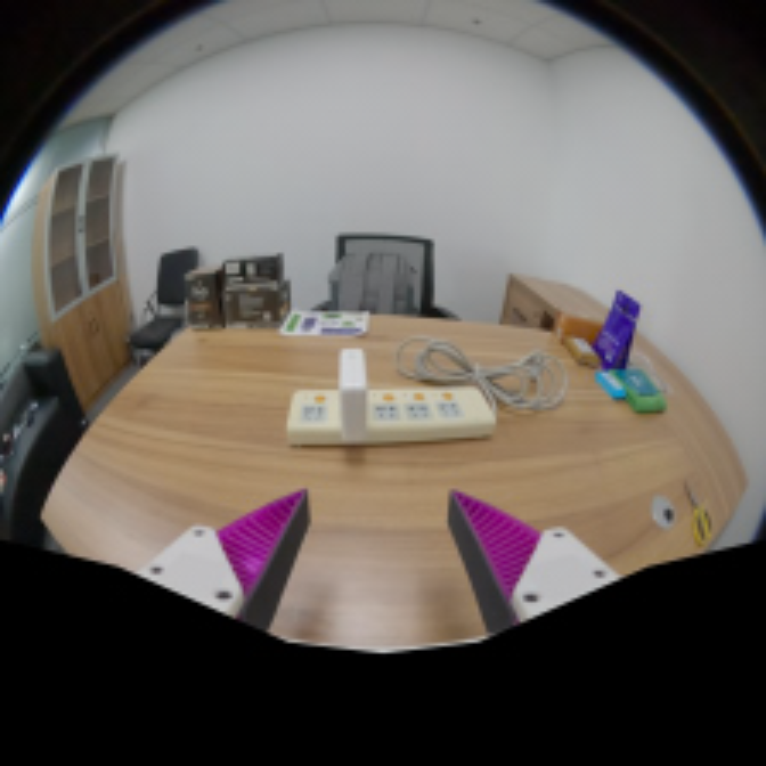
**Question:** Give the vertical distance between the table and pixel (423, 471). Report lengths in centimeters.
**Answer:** 0.0

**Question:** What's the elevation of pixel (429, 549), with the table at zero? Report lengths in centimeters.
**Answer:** 0.0

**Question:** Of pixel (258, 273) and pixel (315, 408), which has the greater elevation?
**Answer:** pixel (258, 273)

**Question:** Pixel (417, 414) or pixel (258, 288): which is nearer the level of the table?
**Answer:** pixel (417, 414)

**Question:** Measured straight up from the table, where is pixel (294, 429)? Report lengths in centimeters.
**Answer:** 2.8

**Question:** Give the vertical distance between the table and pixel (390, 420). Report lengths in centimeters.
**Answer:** 3.3

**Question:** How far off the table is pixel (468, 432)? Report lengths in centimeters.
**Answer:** 1.6

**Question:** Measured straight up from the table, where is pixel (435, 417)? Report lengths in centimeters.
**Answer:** 3.3

